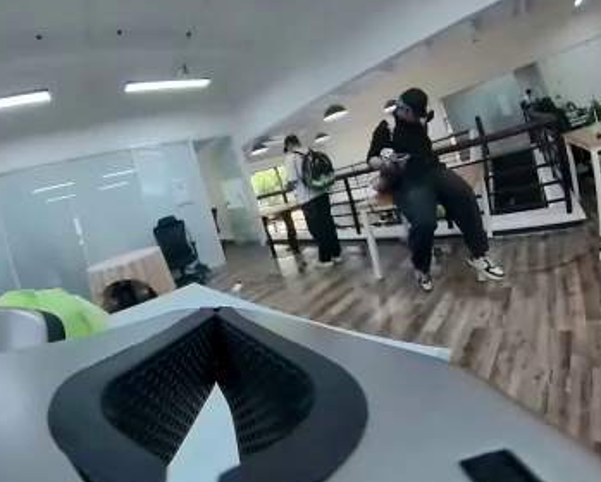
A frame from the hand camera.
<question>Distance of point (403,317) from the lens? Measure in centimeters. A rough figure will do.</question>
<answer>188 cm</answer>
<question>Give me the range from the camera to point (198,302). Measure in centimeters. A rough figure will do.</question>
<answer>111 cm</answer>
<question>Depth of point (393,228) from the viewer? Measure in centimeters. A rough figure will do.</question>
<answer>355 cm</answer>
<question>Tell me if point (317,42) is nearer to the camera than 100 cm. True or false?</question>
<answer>false</answer>
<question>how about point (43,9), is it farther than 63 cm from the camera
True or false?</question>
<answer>true</answer>
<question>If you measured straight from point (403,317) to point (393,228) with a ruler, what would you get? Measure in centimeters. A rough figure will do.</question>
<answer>187 cm</answer>
